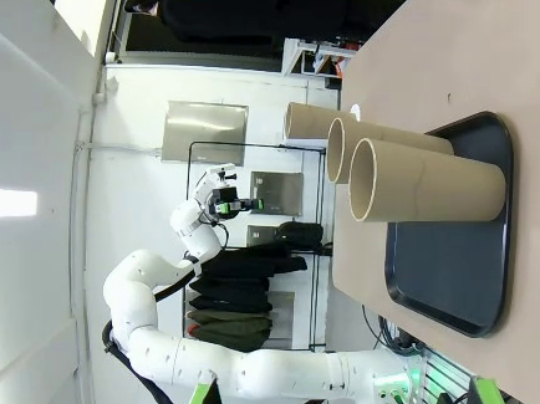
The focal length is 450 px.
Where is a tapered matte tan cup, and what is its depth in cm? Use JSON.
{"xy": [401, 183], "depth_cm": 42.1}
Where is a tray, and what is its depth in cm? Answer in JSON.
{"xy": [446, 266], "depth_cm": 60.2}
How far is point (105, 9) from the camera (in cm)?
323.6
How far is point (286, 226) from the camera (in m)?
4.118
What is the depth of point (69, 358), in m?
3.523
